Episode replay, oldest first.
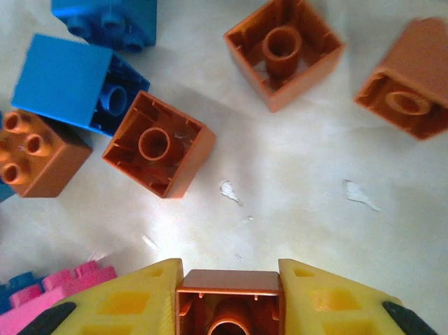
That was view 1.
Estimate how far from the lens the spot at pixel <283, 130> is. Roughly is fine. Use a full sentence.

Measured from the camera, the spot at pixel <283, 130> is 12cm away.

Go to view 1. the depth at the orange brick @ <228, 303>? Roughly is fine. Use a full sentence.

In camera coordinates, the orange brick @ <228, 303> has a depth of 8cm.

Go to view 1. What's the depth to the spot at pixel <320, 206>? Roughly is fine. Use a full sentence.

The camera is separated from the spot at pixel <320, 206> by 11cm.

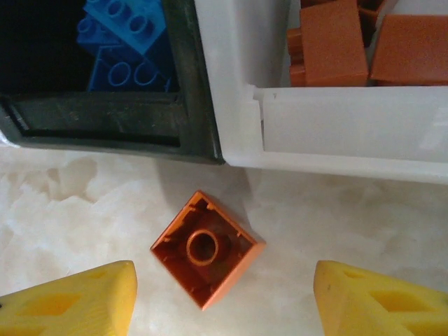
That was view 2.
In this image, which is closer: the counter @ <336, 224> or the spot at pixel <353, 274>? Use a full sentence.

In the comparison between the counter @ <336, 224> and the spot at pixel <353, 274>, the closer to the camera is the spot at pixel <353, 274>.

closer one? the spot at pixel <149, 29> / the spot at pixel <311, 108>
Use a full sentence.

From the camera's viewpoint, the closer of the spot at pixel <149, 29> and the spot at pixel <311, 108> is the spot at pixel <311, 108>.

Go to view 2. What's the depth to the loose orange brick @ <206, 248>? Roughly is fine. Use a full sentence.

In camera coordinates, the loose orange brick @ <206, 248> has a depth of 11cm.

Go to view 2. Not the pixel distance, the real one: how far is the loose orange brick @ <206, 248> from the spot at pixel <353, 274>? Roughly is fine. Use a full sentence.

The 3D distance between the loose orange brick @ <206, 248> and the spot at pixel <353, 274> comes to 6cm.

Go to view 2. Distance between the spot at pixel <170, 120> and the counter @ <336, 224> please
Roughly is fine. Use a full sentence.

distance from the spot at pixel <170, 120> to the counter @ <336, 224> is roughly 8cm

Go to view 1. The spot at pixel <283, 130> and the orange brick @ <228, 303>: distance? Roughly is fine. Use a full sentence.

The distance from the spot at pixel <283, 130> to the orange brick @ <228, 303> is 7cm.

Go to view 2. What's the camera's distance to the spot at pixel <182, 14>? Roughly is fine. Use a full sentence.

The depth at the spot at pixel <182, 14> is 7cm.

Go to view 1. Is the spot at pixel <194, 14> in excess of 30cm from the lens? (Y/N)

N

